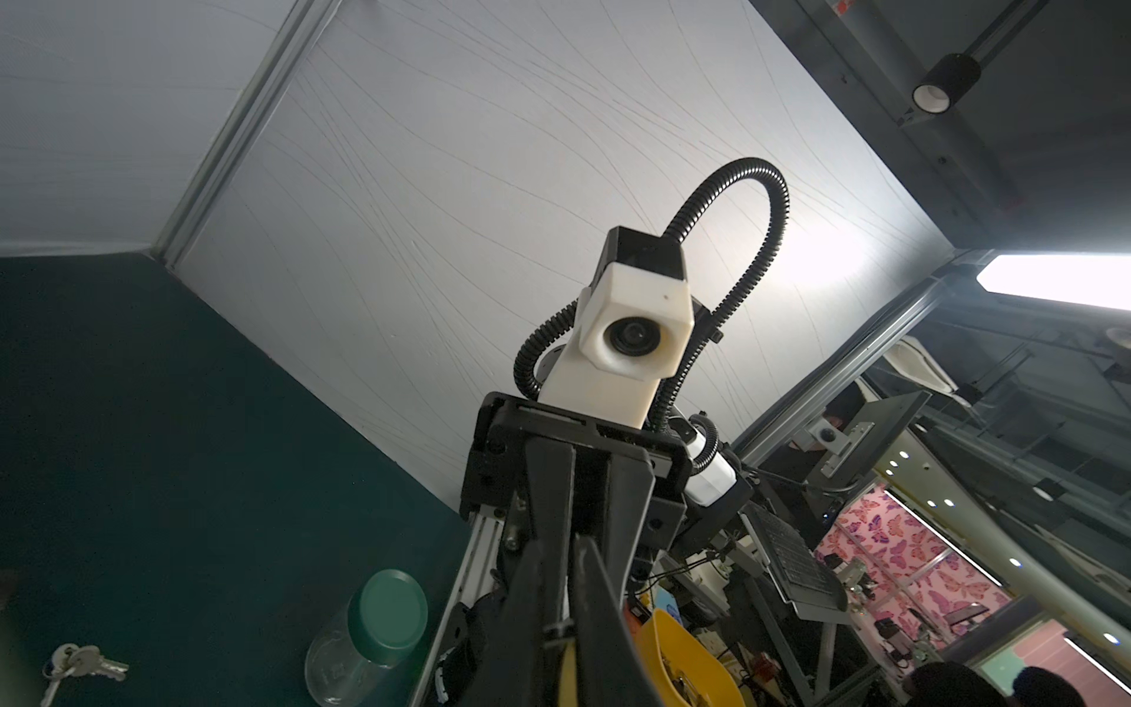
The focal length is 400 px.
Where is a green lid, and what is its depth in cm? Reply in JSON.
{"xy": [386, 622], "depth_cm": 40.4}
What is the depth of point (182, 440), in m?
0.500
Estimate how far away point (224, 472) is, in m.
0.507
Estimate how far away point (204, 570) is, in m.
0.423
